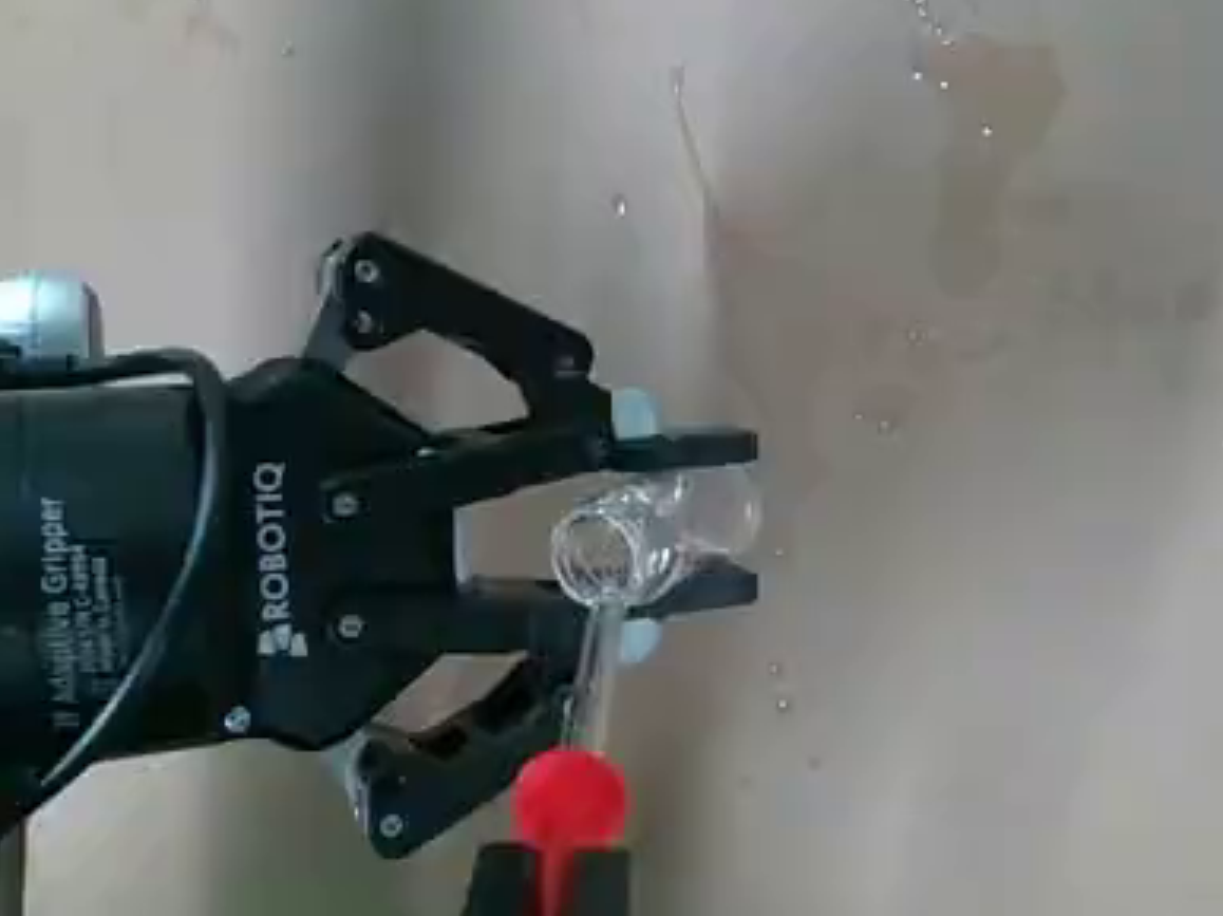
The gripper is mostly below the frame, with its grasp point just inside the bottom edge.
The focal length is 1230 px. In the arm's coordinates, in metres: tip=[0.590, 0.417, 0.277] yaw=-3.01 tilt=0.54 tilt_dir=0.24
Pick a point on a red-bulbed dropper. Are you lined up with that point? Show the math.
Red-bulbed dropper: pixel (571, 793)
Spot straight below the gripper: (1049, 519)
Gap right in the image ≈ -0.006 m
Gap up in the image ≈ 0.009 m, ignoring height (the point only appears below the landing spot because of the viewpoint)
Image right, in the arm's axes = (cos(yaw), sin(yaw)) = (cos(-3.01), sin(-3.01)) = (-0.991, -0.131)
Image up, in the arm's axes = (-sin(yaw), cos(yaw)) = (0.131, -0.991)
Move = gap right · image right + gap up · image up = -0.006 · (-0.991, -0.131) + 0.009 · (0.131, -0.991) = (0.007, -0.008) m
Target = tip + move = (0.590, 0.417) + (0.007, -0.008) = (0.597, 0.409) m
Length of the move = √(0.007² + (-0.008)²) = 0.011 m
Lined up (within 0.02 m)? 0.011 < 0.02, so yes
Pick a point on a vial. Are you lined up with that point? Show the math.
Vial: pixel (609, 553)
Spot straight below the gripper: (1049, 519)
Gap right in the image ≈ -0.053 m
Gap up in the image ≈ 0.020 m, ignoring height (the point only appears below the landing spot because of the viewpoint)
Image right, in the arm's axes = (cos(yaw), sin(yaw)) = (cos(-3.01), sin(-3.01)) = (-0.991, -0.131)
Image up, in the arm's axes = (-sin(yaw), cos(yaw)) = (0.131, -0.991)
Move = gap right · image right + gap up · image up = -0.053 · (-0.991, -0.131) + 0.020 · (0.131, -0.991) = (0.055, -0.013) m
Target = tip + move = (0.590, 0.417) + (0.055, -0.013) = (0.645, 0.404) m
Length of the move = √(0.055² + (-0.013)²) = 0.057 m
Lined up (within 0.02 m)? 0.057 ≥ 0.02, so no
